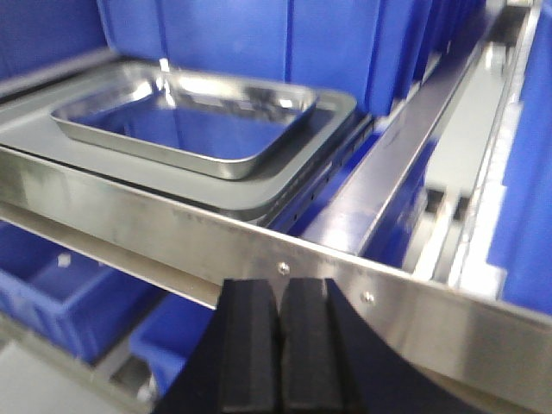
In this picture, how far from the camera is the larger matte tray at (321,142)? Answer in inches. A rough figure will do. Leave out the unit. 15
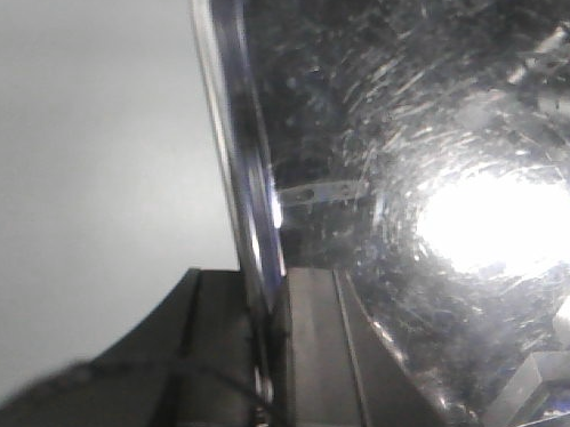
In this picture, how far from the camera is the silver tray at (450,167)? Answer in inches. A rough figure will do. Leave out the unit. 7
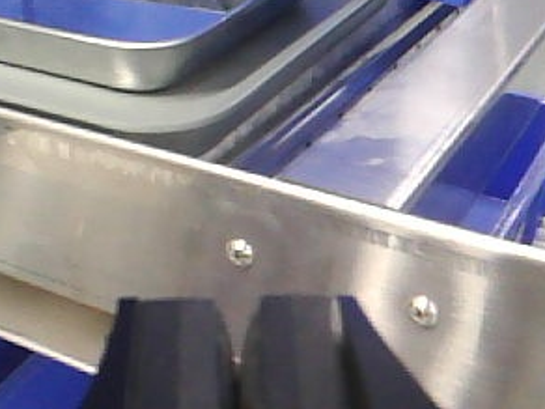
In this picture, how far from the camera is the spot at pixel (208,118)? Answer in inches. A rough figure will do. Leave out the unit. 12
